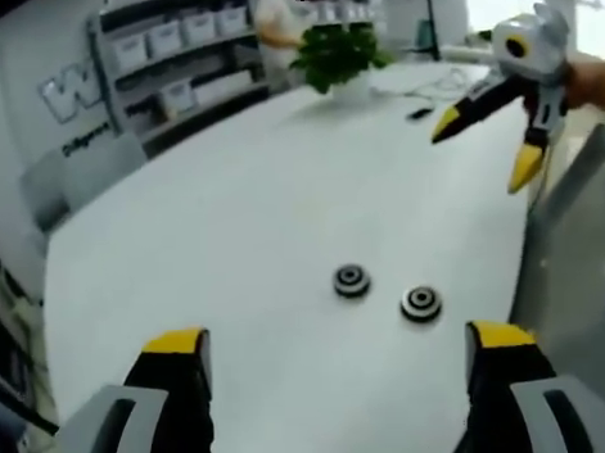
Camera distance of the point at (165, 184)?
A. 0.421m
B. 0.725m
B

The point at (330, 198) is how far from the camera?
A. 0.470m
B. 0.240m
A

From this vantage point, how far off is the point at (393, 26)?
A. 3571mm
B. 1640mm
A

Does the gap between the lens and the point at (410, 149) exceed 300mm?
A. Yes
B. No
A

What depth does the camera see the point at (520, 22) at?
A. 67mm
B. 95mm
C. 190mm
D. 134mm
D

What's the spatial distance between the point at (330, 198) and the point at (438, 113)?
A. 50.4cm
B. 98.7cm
A

